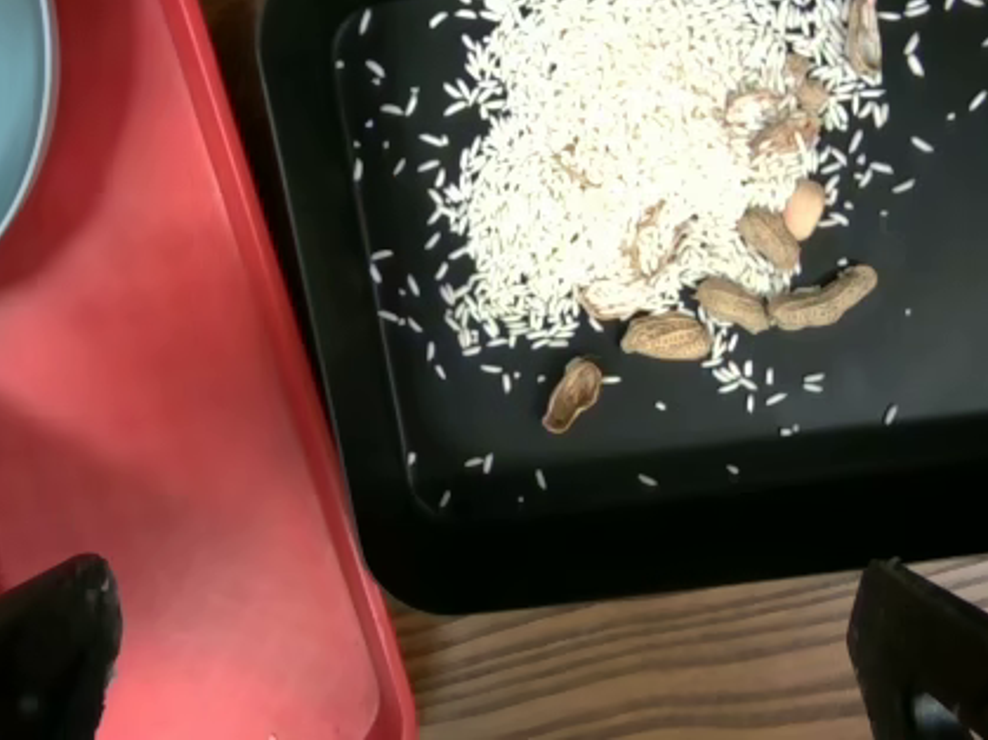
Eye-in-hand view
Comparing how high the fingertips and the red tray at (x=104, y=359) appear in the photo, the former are lower.
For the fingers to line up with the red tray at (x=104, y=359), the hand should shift 124 millimeters to the left.
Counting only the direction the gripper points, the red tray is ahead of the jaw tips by 146 millimeters.
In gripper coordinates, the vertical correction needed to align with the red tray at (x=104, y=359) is 45 millimeters down.
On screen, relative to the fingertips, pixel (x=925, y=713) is lower.
